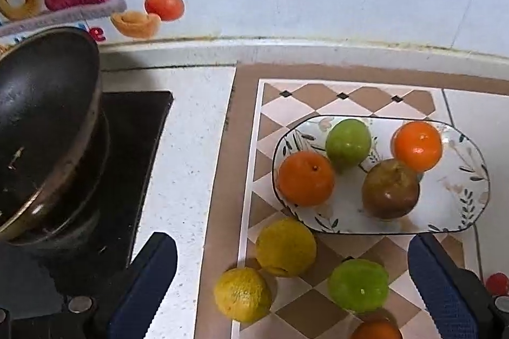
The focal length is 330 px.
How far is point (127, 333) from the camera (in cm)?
7.0
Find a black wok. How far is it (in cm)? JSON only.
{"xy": [18, 133], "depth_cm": 36.4}
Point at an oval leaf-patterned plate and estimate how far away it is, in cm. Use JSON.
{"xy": [463, 203], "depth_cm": 37.0}
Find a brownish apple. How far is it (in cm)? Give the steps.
Position in the image: (390, 188)
Endpoints: (377, 217), (404, 163)
Span in the image = √((404 - 377)² + (217 - 163)²) = 60 px
Real span ≈ 6.5 cm
Distance = focal length · real span / span in the image = 330 · 6.5 / 60 = 35.8 cm
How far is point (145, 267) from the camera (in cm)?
8.7
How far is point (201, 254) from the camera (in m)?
0.353
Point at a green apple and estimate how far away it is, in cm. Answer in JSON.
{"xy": [348, 143], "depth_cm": 37.2}
